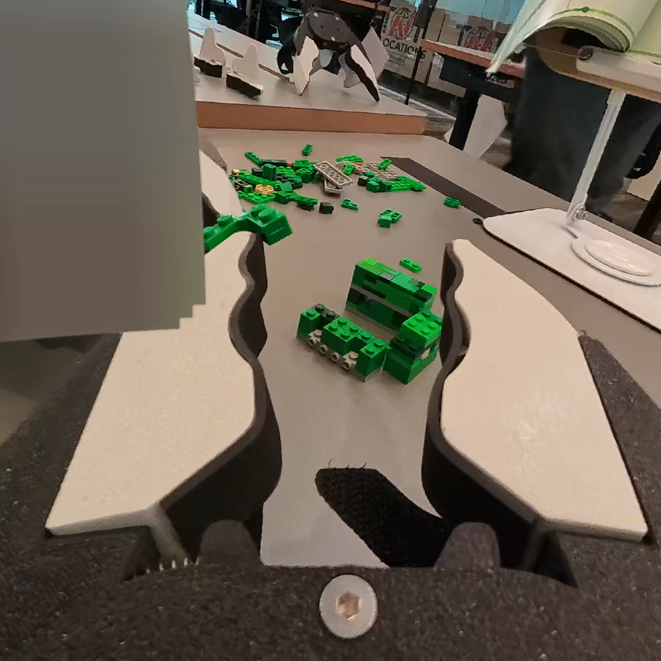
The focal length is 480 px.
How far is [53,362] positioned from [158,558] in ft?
0.608

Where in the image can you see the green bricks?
(261, 224)

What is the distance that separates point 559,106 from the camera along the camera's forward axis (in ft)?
3.997

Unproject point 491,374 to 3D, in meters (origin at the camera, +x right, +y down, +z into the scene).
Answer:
(0.028, 0.007, 0.083)

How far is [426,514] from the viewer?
19.6 cm

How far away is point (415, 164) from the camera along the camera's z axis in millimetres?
594

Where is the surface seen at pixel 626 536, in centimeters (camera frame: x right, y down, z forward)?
(3.7, 2.5, 6.2)

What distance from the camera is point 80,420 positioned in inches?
3.06

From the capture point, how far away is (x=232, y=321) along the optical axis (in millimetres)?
96

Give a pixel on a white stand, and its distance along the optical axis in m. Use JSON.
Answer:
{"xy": [647, 274], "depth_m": 0.410}

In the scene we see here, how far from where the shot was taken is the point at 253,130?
570 millimetres

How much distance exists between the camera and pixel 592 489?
0.217ft

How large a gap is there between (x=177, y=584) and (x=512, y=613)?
0.035 m

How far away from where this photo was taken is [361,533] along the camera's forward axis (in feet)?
0.609
